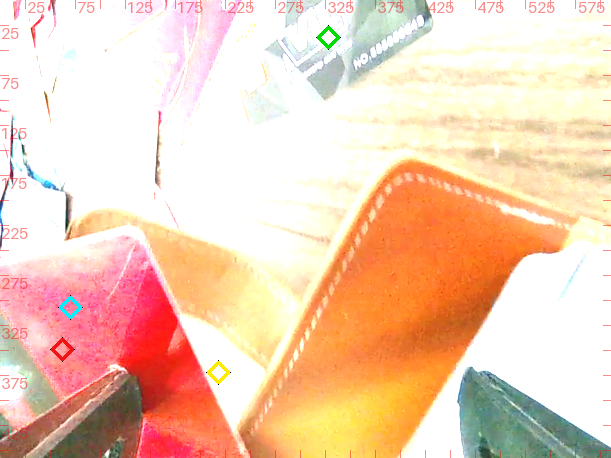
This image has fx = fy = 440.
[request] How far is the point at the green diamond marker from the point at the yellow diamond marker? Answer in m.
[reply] ~0.159 m
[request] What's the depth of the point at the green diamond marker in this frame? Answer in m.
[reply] ~0.164 m
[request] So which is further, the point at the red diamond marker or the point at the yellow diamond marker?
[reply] the point at the yellow diamond marker
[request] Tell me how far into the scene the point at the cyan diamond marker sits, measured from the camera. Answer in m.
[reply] ~0.086 m
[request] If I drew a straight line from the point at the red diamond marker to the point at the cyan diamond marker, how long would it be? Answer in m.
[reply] ~0.011 m
